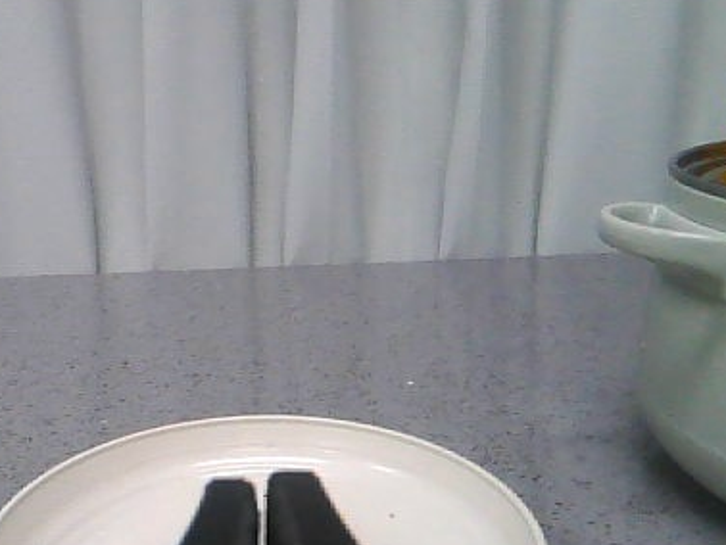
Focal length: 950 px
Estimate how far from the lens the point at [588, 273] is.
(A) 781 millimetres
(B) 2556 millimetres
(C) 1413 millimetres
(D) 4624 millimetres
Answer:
A
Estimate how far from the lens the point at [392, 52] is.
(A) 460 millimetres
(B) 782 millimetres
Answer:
B
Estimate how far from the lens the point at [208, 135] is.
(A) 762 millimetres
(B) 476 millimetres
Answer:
A
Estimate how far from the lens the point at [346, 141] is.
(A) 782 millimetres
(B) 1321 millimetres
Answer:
A
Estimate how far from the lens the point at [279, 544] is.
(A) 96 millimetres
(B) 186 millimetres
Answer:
A
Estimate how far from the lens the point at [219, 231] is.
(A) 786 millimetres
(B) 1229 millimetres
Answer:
A
